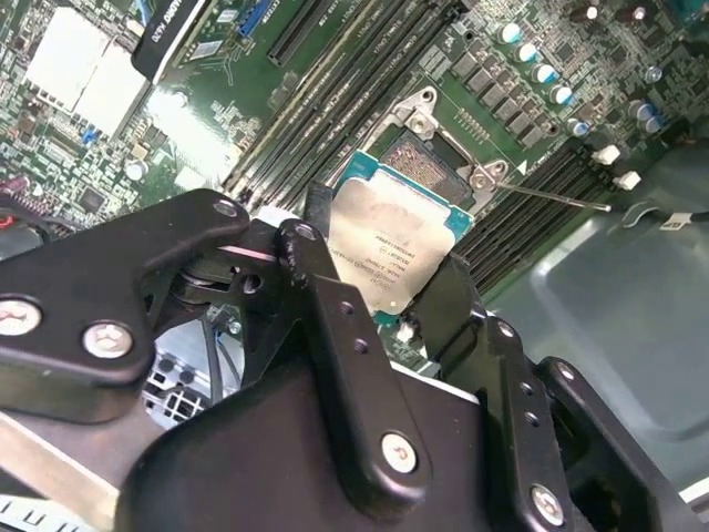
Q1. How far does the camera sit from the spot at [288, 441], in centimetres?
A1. 6.2 cm.

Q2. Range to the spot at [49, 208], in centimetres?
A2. 24.6 cm.

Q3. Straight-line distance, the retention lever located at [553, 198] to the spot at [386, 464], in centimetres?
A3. 22.9 cm.

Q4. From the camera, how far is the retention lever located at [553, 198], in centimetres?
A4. 24.9 cm.

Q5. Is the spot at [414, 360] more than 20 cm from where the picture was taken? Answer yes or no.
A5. Yes.

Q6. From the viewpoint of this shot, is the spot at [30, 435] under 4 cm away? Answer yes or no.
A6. No.

